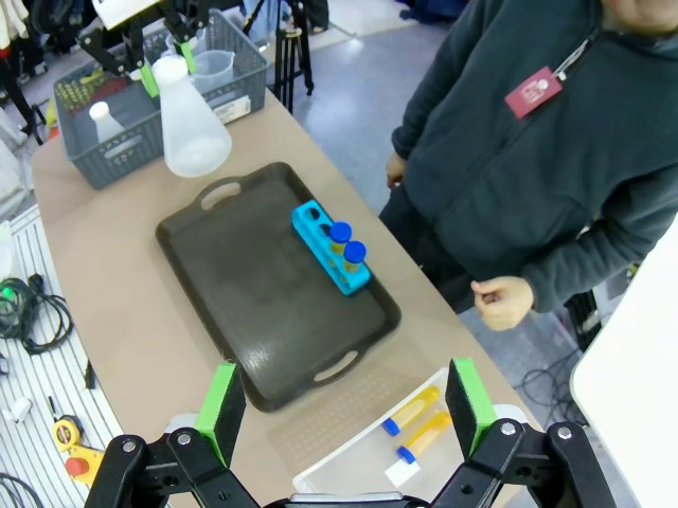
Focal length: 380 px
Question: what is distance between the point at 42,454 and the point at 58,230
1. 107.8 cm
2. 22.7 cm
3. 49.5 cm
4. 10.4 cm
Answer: 3

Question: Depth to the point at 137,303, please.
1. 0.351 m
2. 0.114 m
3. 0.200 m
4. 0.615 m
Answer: 4

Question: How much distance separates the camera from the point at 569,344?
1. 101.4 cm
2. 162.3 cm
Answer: 2

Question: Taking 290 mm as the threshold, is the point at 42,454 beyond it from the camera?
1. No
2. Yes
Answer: 2

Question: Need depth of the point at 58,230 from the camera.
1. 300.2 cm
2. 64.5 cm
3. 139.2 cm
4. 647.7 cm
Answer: 2

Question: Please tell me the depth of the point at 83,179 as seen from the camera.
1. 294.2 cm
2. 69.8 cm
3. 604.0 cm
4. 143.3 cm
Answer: 2

